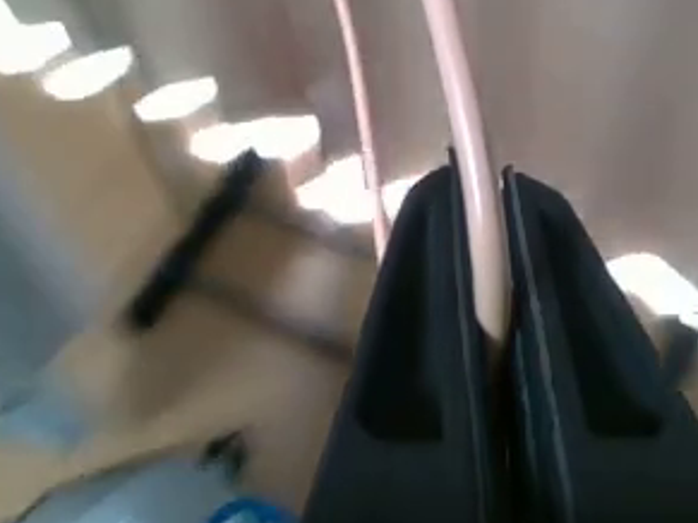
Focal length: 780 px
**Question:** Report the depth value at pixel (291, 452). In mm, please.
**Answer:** Approx. 1099 millimetres

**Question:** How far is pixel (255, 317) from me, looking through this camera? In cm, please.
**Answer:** Approx. 119.6 centimetres

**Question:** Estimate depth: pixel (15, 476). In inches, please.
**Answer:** Approx. 46.7 inches

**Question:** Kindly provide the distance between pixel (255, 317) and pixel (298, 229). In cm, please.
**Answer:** Approx. 15.8 centimetres

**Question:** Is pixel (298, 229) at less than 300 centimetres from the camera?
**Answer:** Yes

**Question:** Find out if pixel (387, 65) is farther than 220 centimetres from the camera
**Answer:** No

